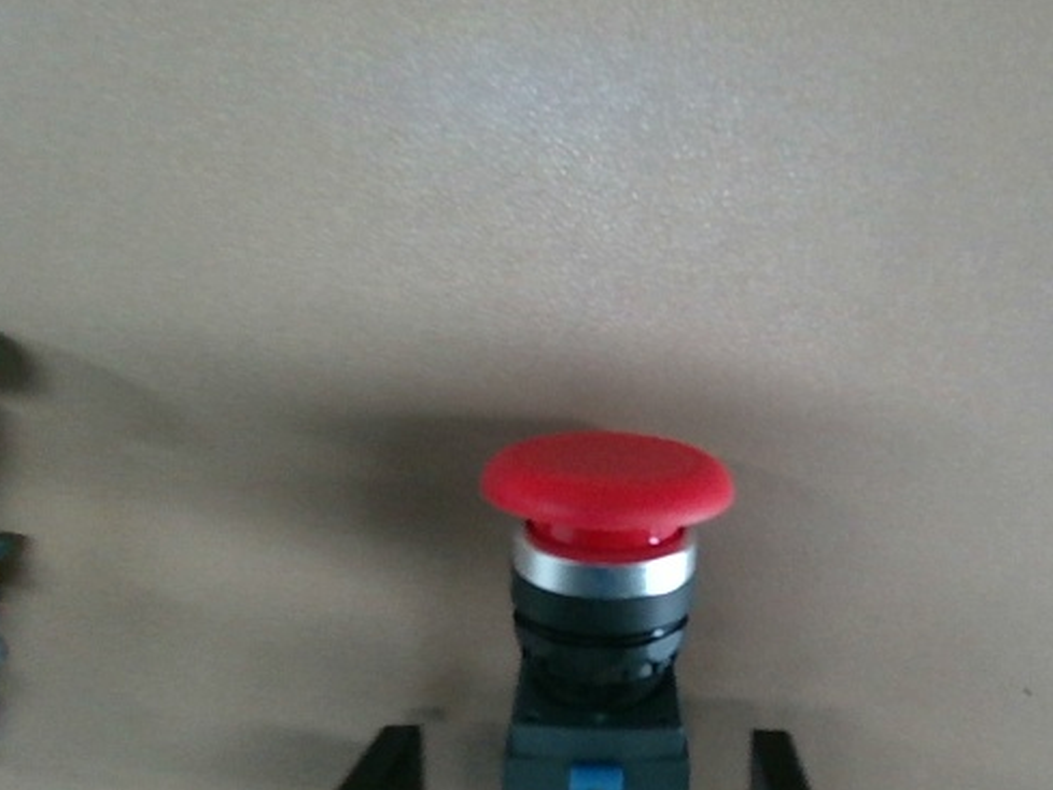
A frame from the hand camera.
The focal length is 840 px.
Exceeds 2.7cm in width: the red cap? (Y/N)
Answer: Y
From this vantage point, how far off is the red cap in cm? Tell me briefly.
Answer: Maybe 12.1cm.
